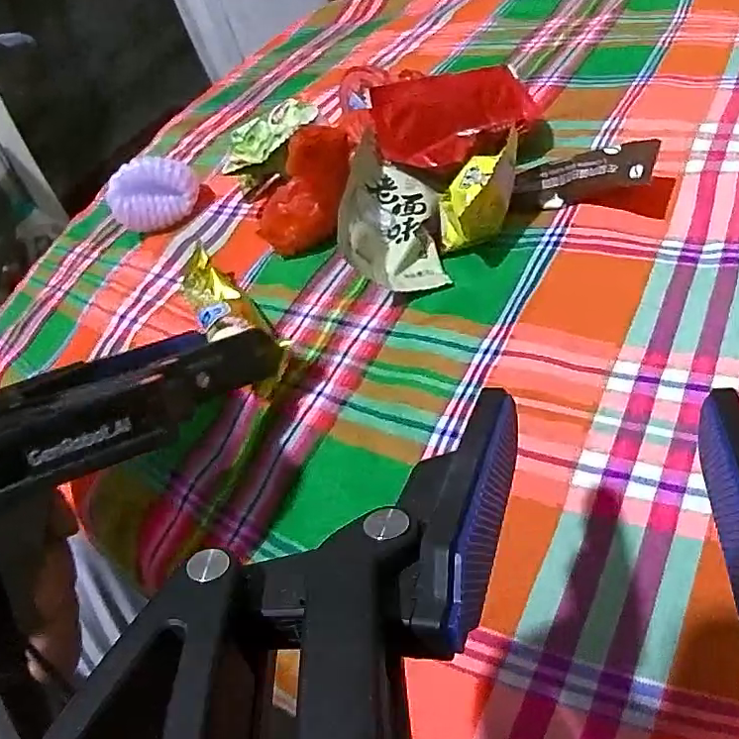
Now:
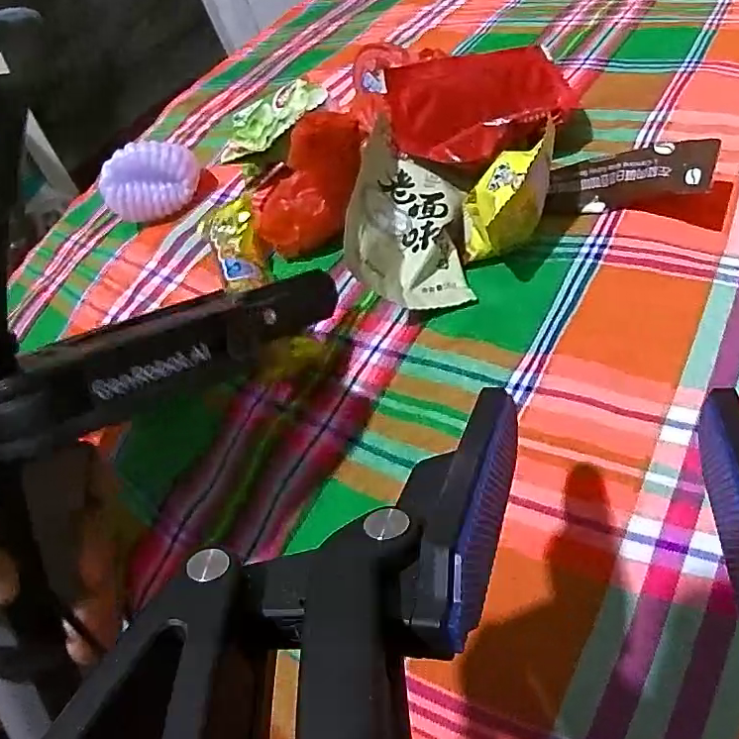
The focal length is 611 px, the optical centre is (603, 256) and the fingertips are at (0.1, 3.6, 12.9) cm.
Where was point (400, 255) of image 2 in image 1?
[385, 246]
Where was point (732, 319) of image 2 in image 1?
[671, 290]
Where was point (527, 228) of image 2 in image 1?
[495, 222]
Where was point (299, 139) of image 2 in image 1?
[295, 149]
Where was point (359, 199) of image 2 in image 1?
[349, 199]
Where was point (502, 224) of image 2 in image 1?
[472, 217]
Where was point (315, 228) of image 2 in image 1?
[310, 228]
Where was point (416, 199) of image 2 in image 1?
[399, 199]
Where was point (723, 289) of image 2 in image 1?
[663, 266]
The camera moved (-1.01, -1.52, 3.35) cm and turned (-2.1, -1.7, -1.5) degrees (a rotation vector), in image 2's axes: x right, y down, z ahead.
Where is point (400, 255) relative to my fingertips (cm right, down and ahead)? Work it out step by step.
Match in image 1: (385, 246)
Lens distortion: small
With the camera's turn undone = (385, 246) rotated by (2.1, 1.7, 1.5) degrees = (406, 218)
Disparity in y = 218 - 255 = -37 px
Pixels from centre = 218 - 256 = -38 px
Depth = (focal length * move down - pixels from centre * move ahead) / disparity = (611 * (-1.52) - (-38) * 3.35) / (-37) = (-928.72 - (-127.3)) / (-37) = -801.42 / (-37) = 21.7 cm
Right of the camera: about -7.5 cm
Down from the camera: about 0.0 cm
Offset = (right, down, depth) - fingertips = (-7.5, 0.0, 21.7) - (0.1, 3.6, 12.9) = (-7.6, -3.6, 8.8) cm
Would closing now pinch that exact spot? no
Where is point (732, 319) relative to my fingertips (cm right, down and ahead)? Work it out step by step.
Match in image 1: (671, 290)
Lens distortion: small
With the camera's turn undone = (671, 290) rotated by (2.1, 1.7, 1.5) degrees = (689, 270)
Disparity in y = 270 - 319 = -49 px
Pixels from centre = 270 - 256 = 14 px
Depth = (focal length * move down - pixels from centre * move ahead) / disparity = (611 * (-1.52) - 14 * 3.35) / (-49) = (-928.72 - 46.9) / (-49) = -975.62 / (-49) = 19.9 cm
Right of the camera = (x - centre x) * depth / focal length = (732 - 603) * 19.9 / 611 = 4.2 cm
Down from the camera = (y - centre y) * depth / focal length = (319 - 256) * 19.9 / 611 = 2.1 cm
Offset = (right, down, depth) - fingertips = (4.2, 2.1, 19.9) - (0.1, 3.6, 12.9) = (4.1, -1.5, 7.0) cm
Would closing now pinch that exact spot? no
